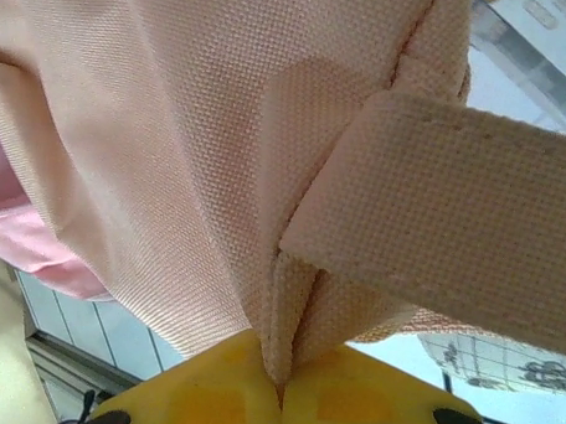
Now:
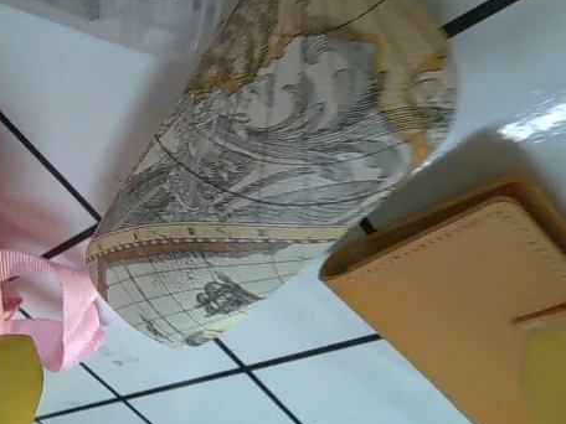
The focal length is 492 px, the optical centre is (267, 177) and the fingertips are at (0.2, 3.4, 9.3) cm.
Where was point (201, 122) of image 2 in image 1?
out of view
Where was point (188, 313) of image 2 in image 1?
[506, 367]
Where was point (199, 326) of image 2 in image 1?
[502, 379]
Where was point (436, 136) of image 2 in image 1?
out of view
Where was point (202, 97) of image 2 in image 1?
out of view
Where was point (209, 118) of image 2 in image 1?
out of view
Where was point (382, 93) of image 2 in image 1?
out of view
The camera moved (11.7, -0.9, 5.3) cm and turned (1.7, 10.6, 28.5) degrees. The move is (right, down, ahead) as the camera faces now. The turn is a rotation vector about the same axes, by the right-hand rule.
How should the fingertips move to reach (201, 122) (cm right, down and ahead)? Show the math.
In image 1: out of view, so can't triangulate
Depth by eye ≈ 12.7 cm
Right of the camera = (x - centre x) · depth / focal length = (201 - 267) · 12.7 / 492 = -1.7 cm
Down from the camera = (y - centre y) · depth / focal length = (122 - 177) · 12.7 / 492 = -1.4 cm
Offset = (right, down, depth) - fingertips = (-1.7, -1.4, 12.7) - (0.2, 3.4, 9.3) = (-1.9, -4.8, 3.4) cm
Between the fingers? no
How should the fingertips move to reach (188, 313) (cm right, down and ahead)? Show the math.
In image 1: (506, 367)
Lens distortion: small
Corrected for the turn = (506, 367) rotated by (-1.7, -10.6, -28.5) degrees = (465, 261)
Parallax in x = 465 - 188 = 277 px
Pixels from centre = 465 - 267 = 198 px
Depth = (focal length · move right - pixels from centre · move ahead) / parallax = (492 · 11.7 - 198 · 5.3) / 277 = (5756.4 - 1049.4) / 277 = 4707 / 277 = 17.0 cm
Right of the camera = (x - centre x) · depth / focal length = (188 - 267) · 17.0 / 492 = -2.7 cm
Down from the camera = (y - centre y) · depth / focal length = (313 - 177) · 17.0 / 492 = 4.7 cm
Offset = (right, down, depth) - fingertips = (-2.7, 4.7, 17.0) - (0.2, 3.4, 9.3) = (-2.9, 1.3, 7.7) cm
Between the fingers? no
